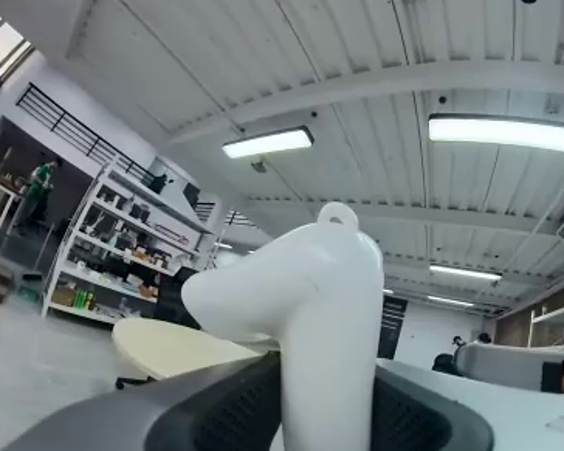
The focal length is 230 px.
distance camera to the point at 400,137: 199.2 centimeters
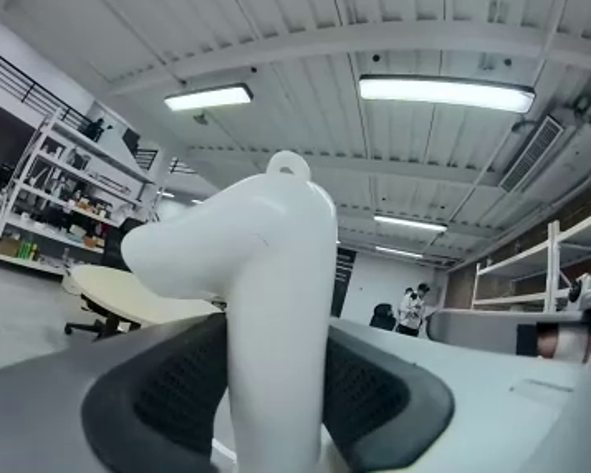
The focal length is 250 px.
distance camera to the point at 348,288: 632.2 centimeters
